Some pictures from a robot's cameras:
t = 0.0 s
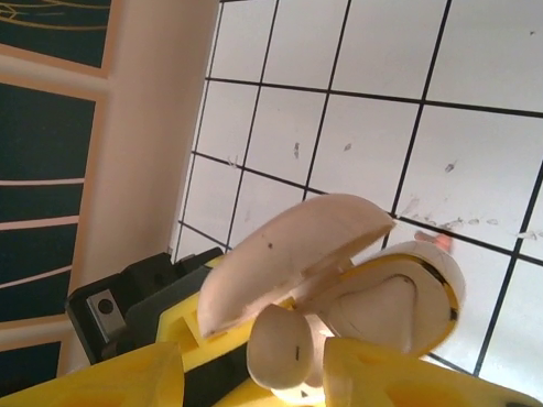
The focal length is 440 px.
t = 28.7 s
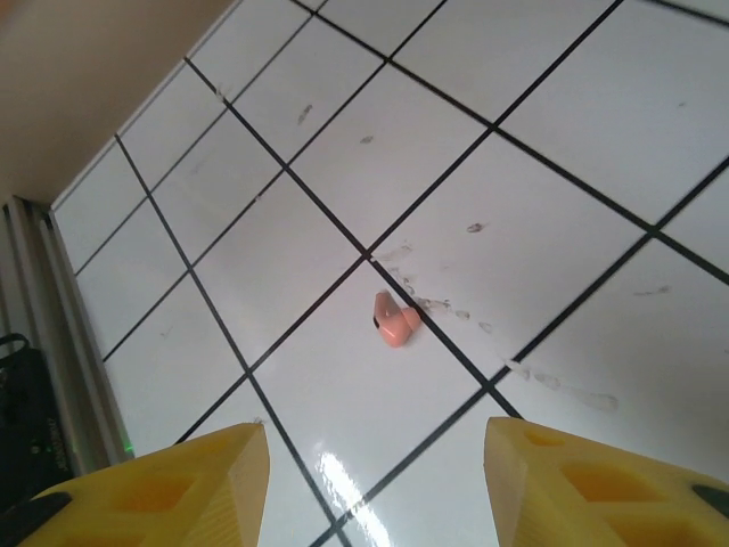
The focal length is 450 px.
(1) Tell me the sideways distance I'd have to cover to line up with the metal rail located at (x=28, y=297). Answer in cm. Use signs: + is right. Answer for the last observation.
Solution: -31.5
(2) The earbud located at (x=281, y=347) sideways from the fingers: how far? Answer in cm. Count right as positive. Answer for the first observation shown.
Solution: +0.6
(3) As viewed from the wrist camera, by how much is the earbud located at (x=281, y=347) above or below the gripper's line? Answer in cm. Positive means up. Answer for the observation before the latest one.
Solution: +0.3
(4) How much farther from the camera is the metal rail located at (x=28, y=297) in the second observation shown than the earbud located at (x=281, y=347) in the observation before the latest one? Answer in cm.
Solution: 32.0
